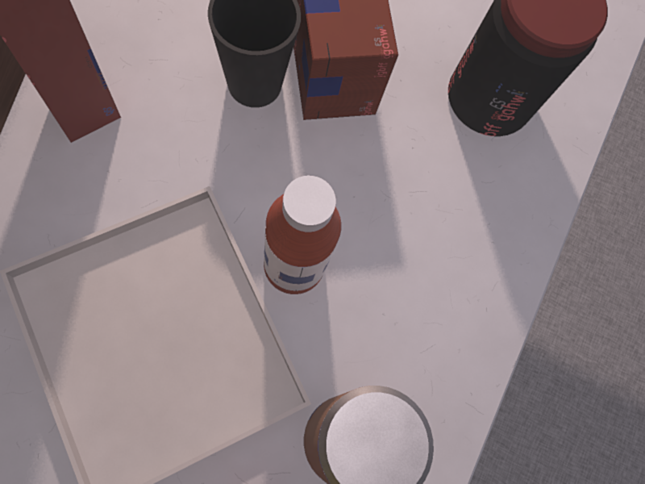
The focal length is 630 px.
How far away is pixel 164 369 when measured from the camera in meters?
0.46

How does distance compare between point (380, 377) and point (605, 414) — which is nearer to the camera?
point (380, 377)

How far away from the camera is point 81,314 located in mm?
469

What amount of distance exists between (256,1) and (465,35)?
0.678ft

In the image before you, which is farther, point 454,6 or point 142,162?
point 454,6

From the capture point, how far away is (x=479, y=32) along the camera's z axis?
47.6 centimetres

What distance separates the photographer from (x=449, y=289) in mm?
507

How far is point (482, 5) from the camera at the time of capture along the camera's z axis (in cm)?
58.9

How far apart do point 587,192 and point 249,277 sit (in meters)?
1.16

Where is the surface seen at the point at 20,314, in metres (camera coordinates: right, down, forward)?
(-0.217, 0.052, 0.450)

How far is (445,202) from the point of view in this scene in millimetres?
528

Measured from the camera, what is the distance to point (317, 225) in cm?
35.6

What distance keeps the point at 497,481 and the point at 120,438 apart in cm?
97.5

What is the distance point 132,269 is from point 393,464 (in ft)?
0.82

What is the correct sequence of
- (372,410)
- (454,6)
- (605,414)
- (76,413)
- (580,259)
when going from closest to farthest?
(372,410) < (76,413) < (454,6) < (605,414) < (580,259)

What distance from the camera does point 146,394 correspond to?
458mm

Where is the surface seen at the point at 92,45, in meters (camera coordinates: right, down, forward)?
(-0.197, -0.168, 0.536)
